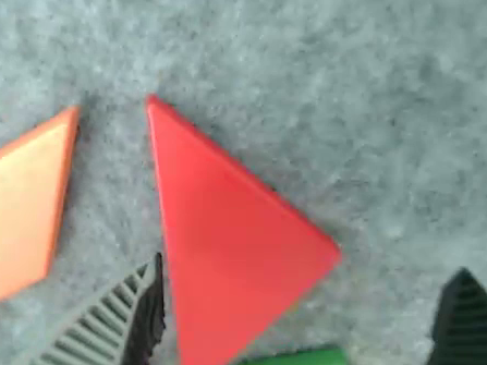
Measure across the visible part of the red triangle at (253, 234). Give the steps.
Real size ≈ 4.1 cm
Endpoints: (166, 246), (316, 226)
Size in pixels = √((316 - 166)² + (246 - 226)²) = 151 px
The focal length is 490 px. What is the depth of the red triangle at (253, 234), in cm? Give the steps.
Distance from the camera = focal length × real size / size in pixels = 490 × 4.1 / 151 = 13.3 cm
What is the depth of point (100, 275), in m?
0.145
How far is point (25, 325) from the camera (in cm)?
15.2
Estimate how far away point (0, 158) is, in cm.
11.6
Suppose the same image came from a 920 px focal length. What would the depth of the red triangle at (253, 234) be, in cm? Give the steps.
Distance from the camera = focal length × real size / size in pixels = 920 × 4.1 / 151 = 25.0 cm
